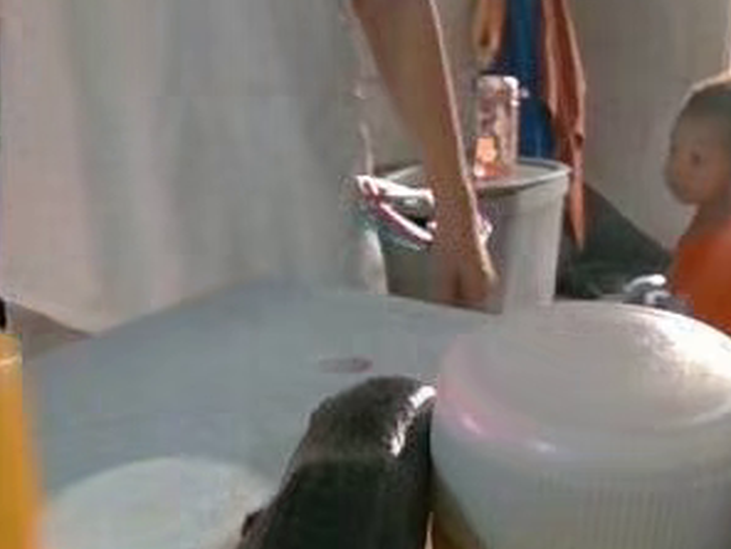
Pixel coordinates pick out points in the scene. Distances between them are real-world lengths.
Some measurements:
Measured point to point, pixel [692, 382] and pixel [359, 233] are 34.9 inches apart.
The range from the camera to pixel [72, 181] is 35.6 inches.
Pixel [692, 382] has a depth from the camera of 3.0 inches.
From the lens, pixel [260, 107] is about 35.7 inches away.
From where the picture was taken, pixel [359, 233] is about 37.9 inches away.
